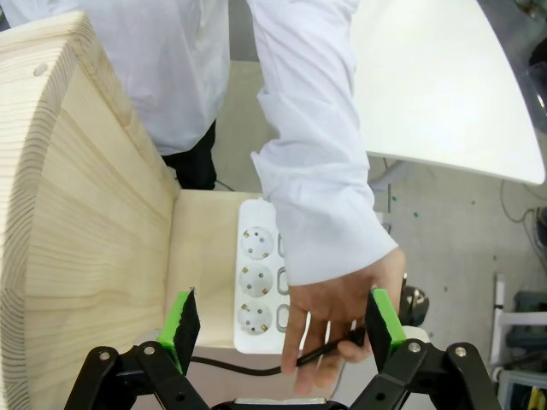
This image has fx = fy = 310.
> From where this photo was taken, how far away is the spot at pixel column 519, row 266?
The camera is 145 centimeters from the spot at pixel column 519, row 266.
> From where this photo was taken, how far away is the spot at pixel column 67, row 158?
The camera is 14 centimeters from the spot at pixel column 67, row 158.
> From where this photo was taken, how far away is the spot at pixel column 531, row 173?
The camera is 55 centimeters from the spot at pixel column 531, row 173.
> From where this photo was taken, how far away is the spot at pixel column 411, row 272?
The camera is 138 centimeters from the spot at pixel column 411, row 272.
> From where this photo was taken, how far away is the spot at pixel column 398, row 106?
The camera is 54 centimeters from the spot at pixel column 398, row 106.
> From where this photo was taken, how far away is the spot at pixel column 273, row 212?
The camera is 36 centimeters from the spot at pixel column 273, row 212.
